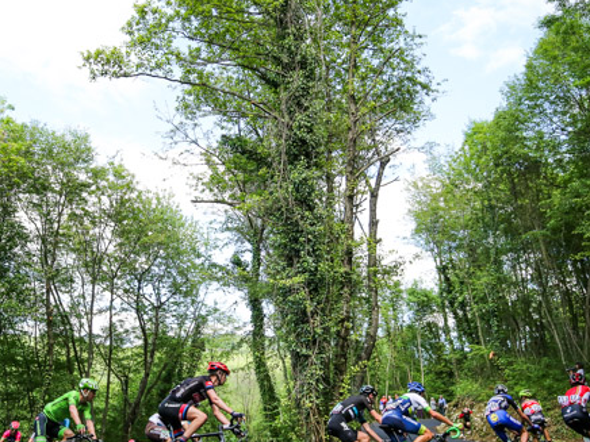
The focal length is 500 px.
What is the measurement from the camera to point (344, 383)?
36.3ft

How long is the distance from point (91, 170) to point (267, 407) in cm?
1456

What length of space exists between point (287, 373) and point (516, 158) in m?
20.1

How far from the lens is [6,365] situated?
21.4 m

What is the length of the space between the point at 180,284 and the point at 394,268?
57.2ft

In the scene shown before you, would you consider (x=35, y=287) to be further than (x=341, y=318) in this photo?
Yes

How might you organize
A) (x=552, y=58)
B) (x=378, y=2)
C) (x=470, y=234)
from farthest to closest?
1. (x=470, y=234)
2. (x=552, y=58)
3. (x=378, y=2)

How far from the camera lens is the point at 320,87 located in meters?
12.6

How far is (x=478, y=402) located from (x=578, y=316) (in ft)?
22.3

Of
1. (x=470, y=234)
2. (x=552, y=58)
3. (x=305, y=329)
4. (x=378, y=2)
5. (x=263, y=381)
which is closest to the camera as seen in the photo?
(x=305, y=329)

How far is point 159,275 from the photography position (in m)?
27.1

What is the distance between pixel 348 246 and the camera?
11.5 metres

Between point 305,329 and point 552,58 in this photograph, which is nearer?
point 305,329

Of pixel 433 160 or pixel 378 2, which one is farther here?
pixel 433 160

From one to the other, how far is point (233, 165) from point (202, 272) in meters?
7.27

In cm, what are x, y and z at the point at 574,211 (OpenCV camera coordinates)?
(1098, -40, 2157)

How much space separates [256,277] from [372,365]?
7394 mm

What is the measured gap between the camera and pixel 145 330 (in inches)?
1059

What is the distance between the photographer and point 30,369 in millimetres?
22457

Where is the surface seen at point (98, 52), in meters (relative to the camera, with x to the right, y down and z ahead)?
(-5.35, -4.60, 13.00)

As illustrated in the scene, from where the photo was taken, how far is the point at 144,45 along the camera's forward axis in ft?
43.8

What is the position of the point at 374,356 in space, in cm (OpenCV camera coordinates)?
(198, 349, 1339)

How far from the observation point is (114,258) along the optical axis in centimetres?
2549
